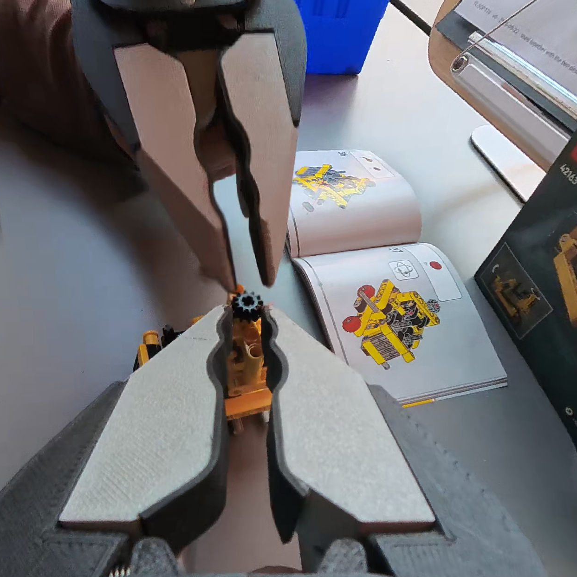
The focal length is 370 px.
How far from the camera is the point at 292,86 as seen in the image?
16.9 centimetres

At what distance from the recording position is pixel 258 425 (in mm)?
189

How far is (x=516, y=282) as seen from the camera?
9.82 inches

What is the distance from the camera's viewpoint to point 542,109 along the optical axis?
11.55 inches

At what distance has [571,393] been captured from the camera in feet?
0.708

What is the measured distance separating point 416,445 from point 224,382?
0.198ft

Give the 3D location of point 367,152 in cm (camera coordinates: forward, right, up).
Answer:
(35.6, 6.5, 11.2)

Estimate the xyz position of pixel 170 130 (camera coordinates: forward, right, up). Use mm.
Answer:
(151, -47, 59)

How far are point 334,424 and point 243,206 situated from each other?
5.91 inches

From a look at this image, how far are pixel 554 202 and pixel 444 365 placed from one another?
101 mm

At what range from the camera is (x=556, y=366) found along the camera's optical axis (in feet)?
0.736

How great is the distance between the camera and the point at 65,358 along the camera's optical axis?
0.637 feet

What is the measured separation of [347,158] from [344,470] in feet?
0.995

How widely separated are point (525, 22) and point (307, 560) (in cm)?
37.4

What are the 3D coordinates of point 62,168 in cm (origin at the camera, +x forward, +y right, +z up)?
(29.7, -18.1, 9.3)

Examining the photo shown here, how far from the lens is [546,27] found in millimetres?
305

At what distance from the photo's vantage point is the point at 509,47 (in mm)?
318
